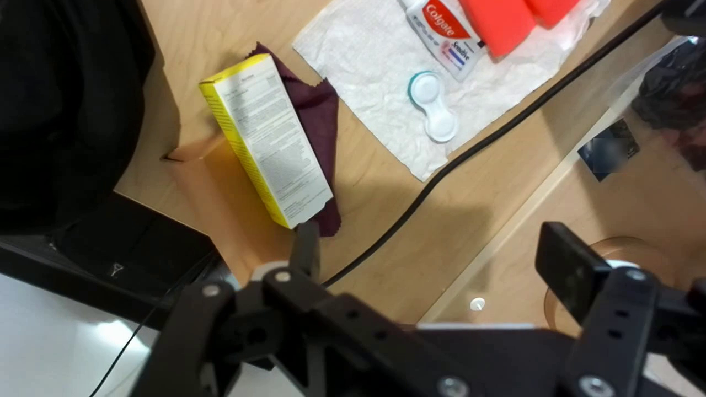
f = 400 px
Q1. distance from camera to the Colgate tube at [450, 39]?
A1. about 342 millimeters

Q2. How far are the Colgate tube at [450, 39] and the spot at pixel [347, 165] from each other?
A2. about 141 millimeters

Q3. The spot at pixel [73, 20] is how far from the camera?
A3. about 243 millimeters

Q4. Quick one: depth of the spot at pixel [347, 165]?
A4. about 384 millimeters

